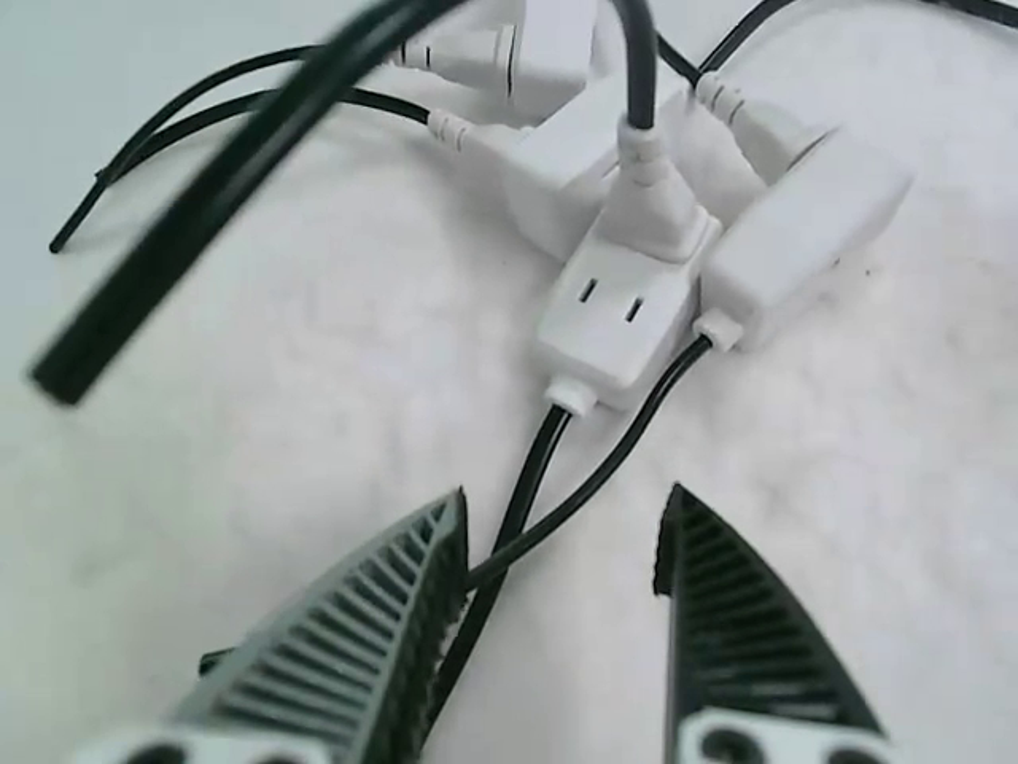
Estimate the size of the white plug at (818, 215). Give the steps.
Real span: about 4.9 cm
Opposite edges: (709, 337), (878, 150)
Span in the image = sqrt((878 - 709)^2 + (337 - 150)^2) = 252 px
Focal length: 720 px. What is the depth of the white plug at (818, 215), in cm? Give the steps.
Distance = focal length * real span / span in the image = 720 * 4.9 / 252 = 14.0 cm
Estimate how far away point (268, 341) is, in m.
0.179
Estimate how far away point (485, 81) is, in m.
0.181
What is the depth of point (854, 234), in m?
0.142
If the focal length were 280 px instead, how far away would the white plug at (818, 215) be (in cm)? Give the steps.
Distance = focal length * real span / span in the image = 280 * 4.9 / 252 = 5.4 cm
